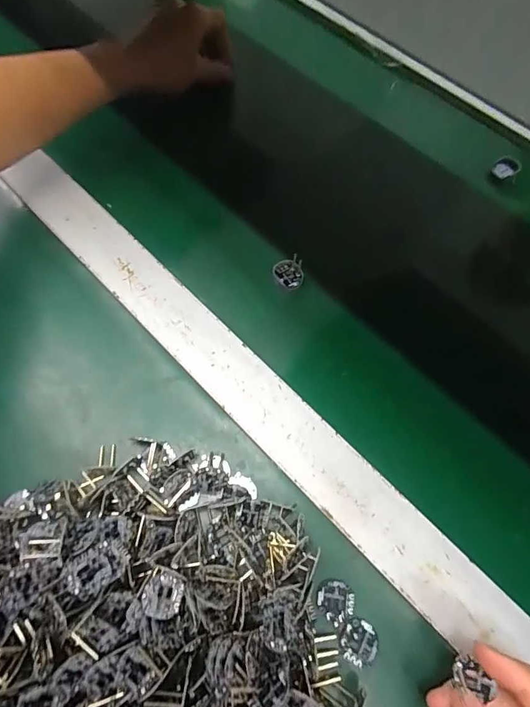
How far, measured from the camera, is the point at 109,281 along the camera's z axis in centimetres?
35.2

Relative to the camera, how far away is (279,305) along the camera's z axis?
359 millimetres

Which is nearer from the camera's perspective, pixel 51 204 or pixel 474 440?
pixel 474 440

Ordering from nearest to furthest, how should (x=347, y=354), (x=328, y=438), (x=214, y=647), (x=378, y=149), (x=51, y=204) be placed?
(x=214, y=647) < (x=328, y=438) < (x=347, y=354) < (x=51, y=204) < (x=378, y=149)

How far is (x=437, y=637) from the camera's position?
252mm

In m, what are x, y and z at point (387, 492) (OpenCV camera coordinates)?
(0.089, 0.100, 0.288)

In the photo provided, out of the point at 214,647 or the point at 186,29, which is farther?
the point at 186,29

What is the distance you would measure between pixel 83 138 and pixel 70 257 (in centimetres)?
13.7

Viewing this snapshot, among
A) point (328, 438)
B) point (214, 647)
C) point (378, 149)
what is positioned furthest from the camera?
point (378, 149)

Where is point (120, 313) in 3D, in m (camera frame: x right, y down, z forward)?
(-0.123, -0.034, 0.343)

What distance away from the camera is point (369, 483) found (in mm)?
290

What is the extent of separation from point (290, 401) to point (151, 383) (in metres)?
0.110

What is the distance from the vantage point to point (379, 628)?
25.4cm

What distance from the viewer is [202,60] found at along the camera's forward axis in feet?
1.444

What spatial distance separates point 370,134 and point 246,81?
173 mm

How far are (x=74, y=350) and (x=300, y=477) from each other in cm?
21.2

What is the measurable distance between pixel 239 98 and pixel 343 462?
0.451 m

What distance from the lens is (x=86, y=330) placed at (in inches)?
13.52

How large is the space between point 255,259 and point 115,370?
0.159m

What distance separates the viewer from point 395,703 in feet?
0.787

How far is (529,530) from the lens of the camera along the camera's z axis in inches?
11.43

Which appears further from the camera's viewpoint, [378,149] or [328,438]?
[378,149]

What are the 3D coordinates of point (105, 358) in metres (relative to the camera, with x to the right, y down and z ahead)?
(-0.130, 0.004, 0.327)
